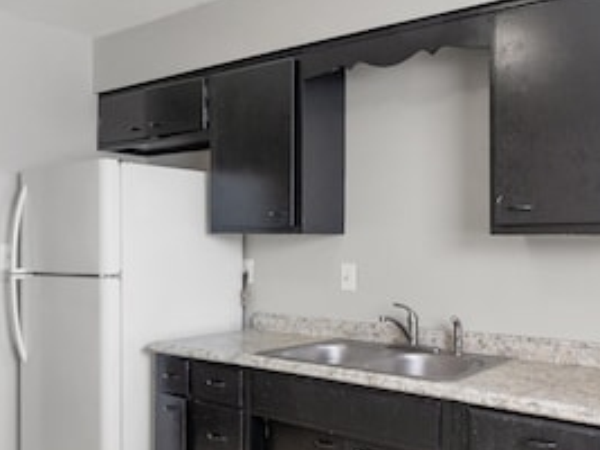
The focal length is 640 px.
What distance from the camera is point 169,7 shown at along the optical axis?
3307 millimetres

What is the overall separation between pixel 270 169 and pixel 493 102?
1044 millimetres

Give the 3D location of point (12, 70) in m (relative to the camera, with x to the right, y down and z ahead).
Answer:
(-1.43, -0.77, 3.45)

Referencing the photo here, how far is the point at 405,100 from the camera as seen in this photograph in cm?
269

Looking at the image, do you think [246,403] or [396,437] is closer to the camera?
[396,437]

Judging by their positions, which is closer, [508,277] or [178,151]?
[508,277]

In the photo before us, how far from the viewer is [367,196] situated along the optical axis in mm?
2821

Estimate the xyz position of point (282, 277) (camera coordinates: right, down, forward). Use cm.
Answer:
(-7, 26, 314)

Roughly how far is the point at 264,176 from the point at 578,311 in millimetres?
1420

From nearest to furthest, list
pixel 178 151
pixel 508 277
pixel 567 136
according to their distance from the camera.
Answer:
pixel 567 136, pixel 508 277, pixel 178 151

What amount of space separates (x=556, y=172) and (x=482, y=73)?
0.63 m

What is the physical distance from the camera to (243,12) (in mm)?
3045

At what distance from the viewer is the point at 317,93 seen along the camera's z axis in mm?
2815

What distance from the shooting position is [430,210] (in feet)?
8.51

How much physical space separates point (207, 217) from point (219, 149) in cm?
33

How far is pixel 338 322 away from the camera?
291cm

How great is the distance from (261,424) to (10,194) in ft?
6.00

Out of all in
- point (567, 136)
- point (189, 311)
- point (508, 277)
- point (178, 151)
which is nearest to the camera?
point (567, 136)

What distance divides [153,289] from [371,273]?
0.98 m

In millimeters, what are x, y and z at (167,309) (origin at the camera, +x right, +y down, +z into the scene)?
(-588, 392, 2990)

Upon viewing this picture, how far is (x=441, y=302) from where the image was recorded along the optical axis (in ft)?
8.36

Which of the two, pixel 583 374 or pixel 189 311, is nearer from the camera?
pixel 583 374

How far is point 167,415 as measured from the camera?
9.20 feet
